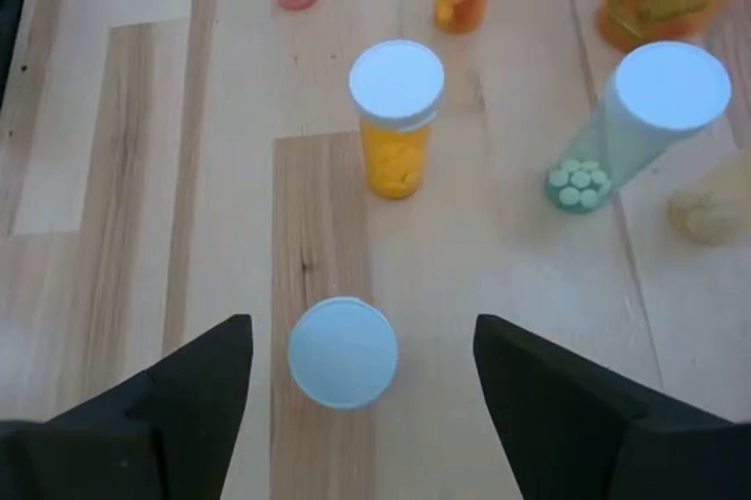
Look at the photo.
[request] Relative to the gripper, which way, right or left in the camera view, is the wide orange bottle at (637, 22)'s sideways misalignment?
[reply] right
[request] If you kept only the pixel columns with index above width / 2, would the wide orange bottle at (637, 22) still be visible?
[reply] yes
